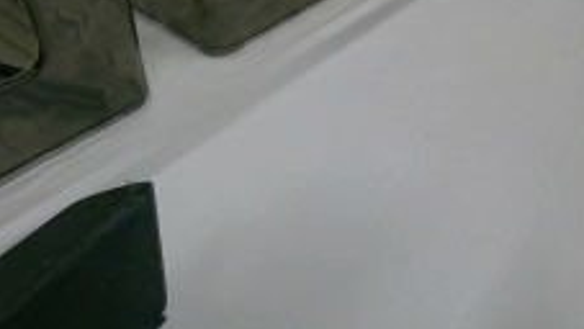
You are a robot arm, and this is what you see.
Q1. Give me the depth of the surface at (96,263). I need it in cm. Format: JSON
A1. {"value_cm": 8}

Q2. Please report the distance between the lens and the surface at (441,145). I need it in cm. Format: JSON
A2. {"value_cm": 20}

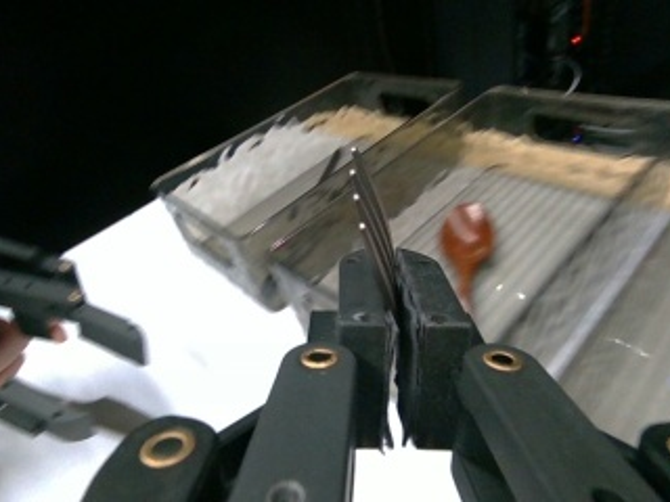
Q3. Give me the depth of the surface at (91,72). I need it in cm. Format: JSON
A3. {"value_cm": 85}

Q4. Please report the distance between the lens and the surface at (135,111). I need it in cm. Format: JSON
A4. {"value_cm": 94}

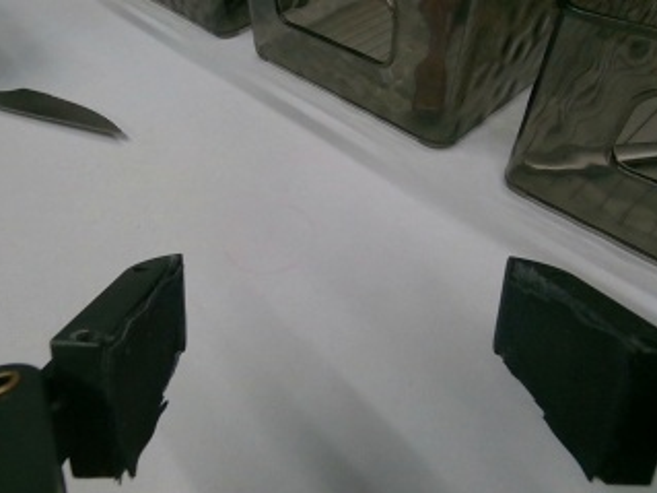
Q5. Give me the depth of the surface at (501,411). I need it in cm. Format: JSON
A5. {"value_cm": 14}

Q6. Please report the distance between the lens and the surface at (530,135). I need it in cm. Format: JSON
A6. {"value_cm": 18}

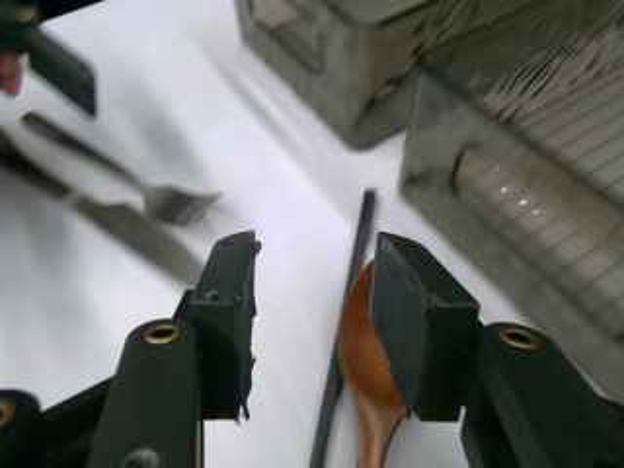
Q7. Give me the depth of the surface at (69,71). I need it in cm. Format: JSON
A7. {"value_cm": 18}

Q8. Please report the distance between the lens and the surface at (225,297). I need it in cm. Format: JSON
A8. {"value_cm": 7}

